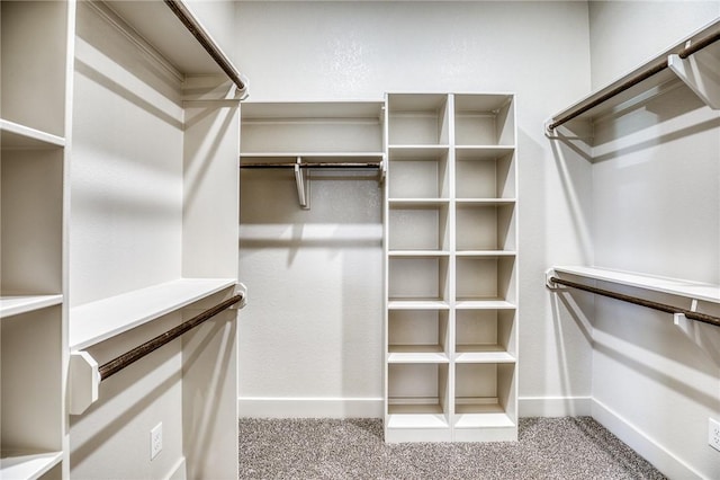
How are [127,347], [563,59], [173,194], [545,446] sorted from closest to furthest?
[127,347], [173,194], [545,446], [563,59]

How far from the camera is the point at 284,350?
2.40m

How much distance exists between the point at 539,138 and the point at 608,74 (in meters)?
0.52

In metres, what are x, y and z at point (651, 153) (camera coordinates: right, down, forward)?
(1.52, -0.45, 1.93)

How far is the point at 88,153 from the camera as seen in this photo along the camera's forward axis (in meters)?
1.15

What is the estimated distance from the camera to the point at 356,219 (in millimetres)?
2396

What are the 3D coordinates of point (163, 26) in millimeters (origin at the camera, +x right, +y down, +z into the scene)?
(-672, -730, 1271)

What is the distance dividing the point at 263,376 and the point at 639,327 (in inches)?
86.8

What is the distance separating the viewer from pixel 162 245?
1517 millimetres

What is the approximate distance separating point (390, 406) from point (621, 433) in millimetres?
1317

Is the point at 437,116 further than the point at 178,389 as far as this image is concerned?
Yes

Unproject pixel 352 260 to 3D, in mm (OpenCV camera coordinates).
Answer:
(-47, 135, 2406)

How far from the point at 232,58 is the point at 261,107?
52 cm

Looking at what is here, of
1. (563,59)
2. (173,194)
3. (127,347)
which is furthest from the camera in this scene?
(563,59)

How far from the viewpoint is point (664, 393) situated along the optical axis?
1857 mm

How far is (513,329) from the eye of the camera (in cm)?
213

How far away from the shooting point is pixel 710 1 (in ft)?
5.45

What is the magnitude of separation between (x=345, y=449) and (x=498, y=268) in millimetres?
1412

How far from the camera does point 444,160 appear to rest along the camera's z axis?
224 centimetres

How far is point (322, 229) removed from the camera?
240 centimetres

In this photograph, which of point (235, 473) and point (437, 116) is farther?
point (437, 116)

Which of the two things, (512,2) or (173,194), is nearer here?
(173,194)

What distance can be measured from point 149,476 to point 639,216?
8.61 feet
